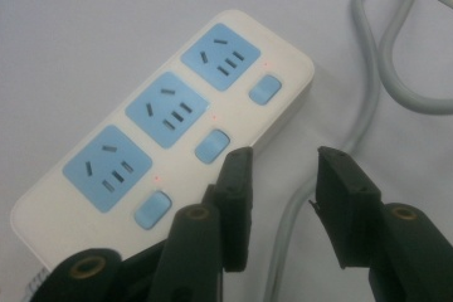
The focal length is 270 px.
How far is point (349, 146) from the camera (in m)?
0.17
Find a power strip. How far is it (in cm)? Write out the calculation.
Position in the image: (210, 106)
Opposite edges: (44, 262), (283, 40)
Span in pixels = √((283 − 44)² + (262 − 40)²) = 326 px
Actual span ≈ 16.3 cm
Distance from the camera = focal length × actual span / span in pixels = 270 × 16.3 / 326 = 13.5 cm
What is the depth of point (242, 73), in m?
0.15
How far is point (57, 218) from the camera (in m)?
0.13
